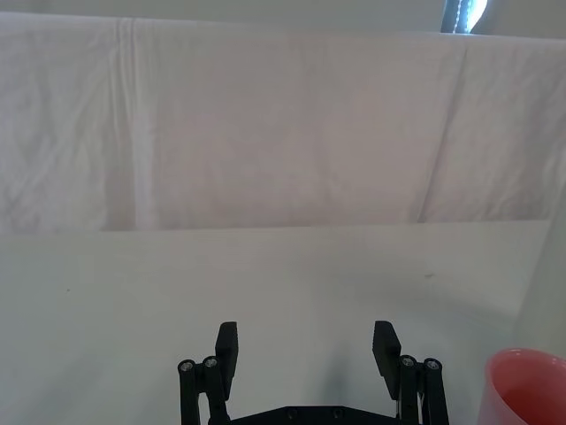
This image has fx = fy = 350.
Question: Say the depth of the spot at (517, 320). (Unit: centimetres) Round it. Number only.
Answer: 32

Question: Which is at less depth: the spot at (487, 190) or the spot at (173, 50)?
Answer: spot at (173, 50)

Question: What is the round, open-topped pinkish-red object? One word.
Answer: Cup

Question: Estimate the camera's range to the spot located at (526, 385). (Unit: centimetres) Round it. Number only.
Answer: 23

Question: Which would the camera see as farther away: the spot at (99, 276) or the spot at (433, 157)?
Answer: spot at (433, 157)

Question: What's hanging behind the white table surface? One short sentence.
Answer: A pale cloth is hanging behind the white table surface.

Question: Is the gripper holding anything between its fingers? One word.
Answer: No

